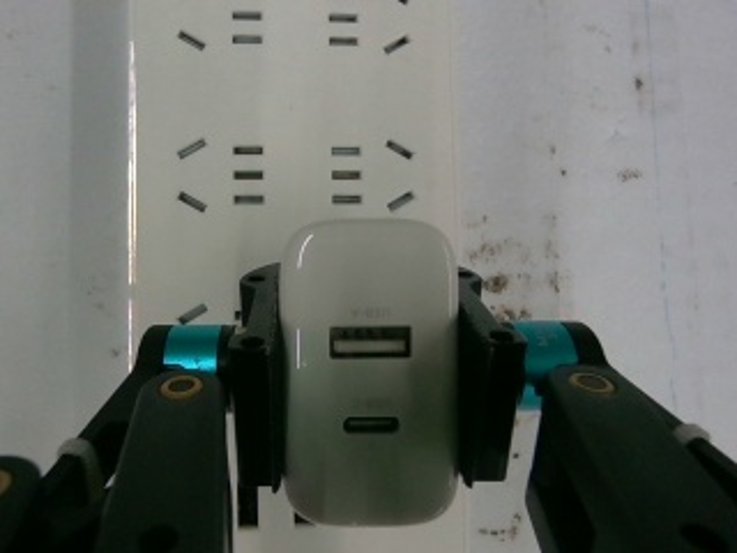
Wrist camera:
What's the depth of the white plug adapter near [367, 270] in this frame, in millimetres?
85 mm
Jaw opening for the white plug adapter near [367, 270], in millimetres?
28 mm
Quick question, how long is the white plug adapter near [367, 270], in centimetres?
5.2 cm
